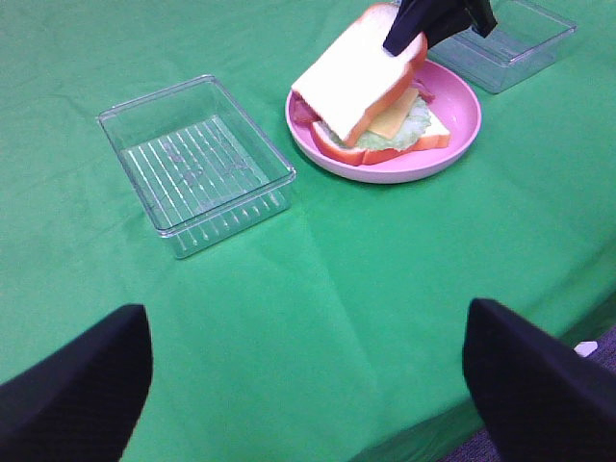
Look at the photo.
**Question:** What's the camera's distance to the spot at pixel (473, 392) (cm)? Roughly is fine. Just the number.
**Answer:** 12

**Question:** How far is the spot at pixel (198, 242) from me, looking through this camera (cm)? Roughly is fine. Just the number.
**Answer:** 43

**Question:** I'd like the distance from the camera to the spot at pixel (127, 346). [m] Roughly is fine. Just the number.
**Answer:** 0.10

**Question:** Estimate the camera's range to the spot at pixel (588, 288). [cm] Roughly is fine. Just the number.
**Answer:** 41

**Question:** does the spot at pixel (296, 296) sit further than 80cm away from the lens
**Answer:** no

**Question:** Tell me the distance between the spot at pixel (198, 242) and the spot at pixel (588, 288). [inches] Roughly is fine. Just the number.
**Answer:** 13

